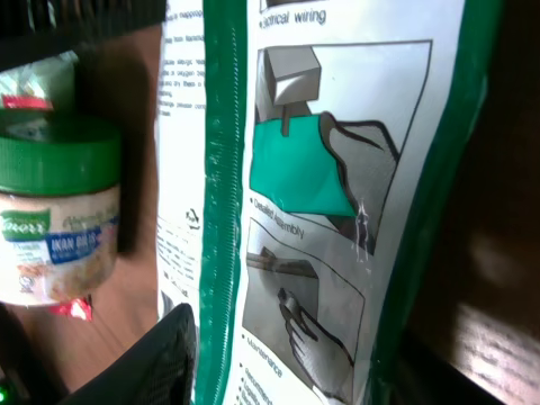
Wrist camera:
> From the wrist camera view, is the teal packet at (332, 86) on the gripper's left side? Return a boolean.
False
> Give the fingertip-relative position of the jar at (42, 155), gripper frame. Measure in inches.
Left 3.8 in; up 1.0 in; forward 2.9 in
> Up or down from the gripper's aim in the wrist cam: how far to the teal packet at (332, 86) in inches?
Up 2.3 in
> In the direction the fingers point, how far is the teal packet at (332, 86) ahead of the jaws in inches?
Approx. 0.8 in
